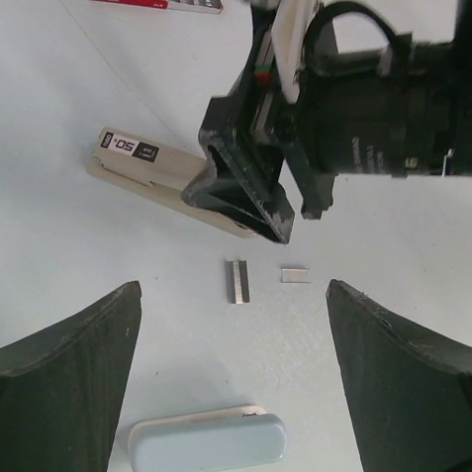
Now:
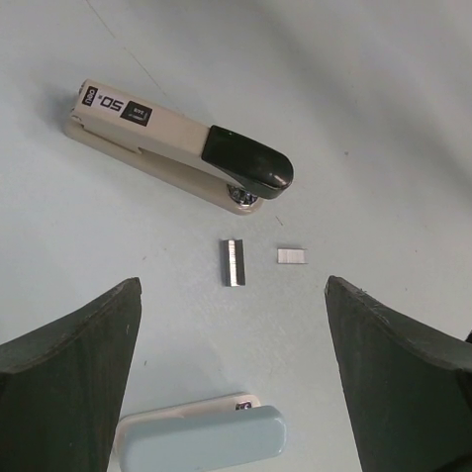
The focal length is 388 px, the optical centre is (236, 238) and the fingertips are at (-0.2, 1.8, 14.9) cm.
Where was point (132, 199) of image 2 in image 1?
[145, 226]
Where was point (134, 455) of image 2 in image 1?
[142, 454]
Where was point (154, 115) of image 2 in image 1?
[161, 152]
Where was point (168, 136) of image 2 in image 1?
[172, 169]
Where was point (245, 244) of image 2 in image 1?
[249, 264]
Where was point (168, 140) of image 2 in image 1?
[172, 172]
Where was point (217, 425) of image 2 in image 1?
[219, 429]
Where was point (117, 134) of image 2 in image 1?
[130, 170]
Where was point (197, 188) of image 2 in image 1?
[203, 214]
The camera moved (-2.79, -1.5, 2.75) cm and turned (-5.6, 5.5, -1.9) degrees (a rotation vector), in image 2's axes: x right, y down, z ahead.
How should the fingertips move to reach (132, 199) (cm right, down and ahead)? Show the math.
In image 1: (145, 226)
Lens distortion: small
Corrected for the turn = (145, 226) rotated by (5.6, -5.5, 1.9) degrees = (105, 183)
Parallax in x = 105 − 132 = -27 px
Pixels from centre = 105 − 236 = -131 px
Depth = (focal length × move right − pixels from centre × move ahead) ÷ parallax = (388 × (-2.79) − (-131) × 2.75) ÷ (-27) = (-1082.52 − (-360.25)) ÷ (-27) = -722.27 ÷ (-27) = 26.8 cm
Right of the camera = (x − centre x) × depth ÷ focal length = (132 − 236) × 26.8 ÷ 388 = -7.2 cm
Down from the camera = (y − centre y) × depth ÷ focal length = (199 − 238) × 26.8 ÷ 388 = -2.7 cm
From the fingertips = (right, down, depth) − fingertips = (-7.2, -2.7, 26.8) − (-0.2, 1.8, 14.9) = (-7.0, -4.5, 11.9) cm
If I closed now, would that point be between the fingertips? no
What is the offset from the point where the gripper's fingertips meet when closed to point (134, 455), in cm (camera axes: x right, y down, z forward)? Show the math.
In image 1: (142, 454)
Lens distortion: small
Corrected for the turn = (142, 454) rotated by (5.6, -5.5, 1.9) degrees = (101, 408)
Parallax in y = 408 − 455 = -47 px
Pixels from centre = 408 − 238 = 170 px
Depth = (focal length × move down − pixels from centre × move ahead) ÷ parallax = (388 × (-1.5) − 170 × 2.75) ÷ (-47) = (-582 − 467.5) ÷ (-47) = -1049.5 ÷ (-47) = 22.3 cm
Right of the camera ≈ -6.0 cm
Down from the camera ≈ 12.6 cm
From the fingertips = (right, down, depth) − fingertips = (-6.0, 12.6, 22.3) − (-0.2, 1.8, 14.9) = (-5.8, 10.8, 7.4) cm
If I closed now, would that point be between the fingertips? no
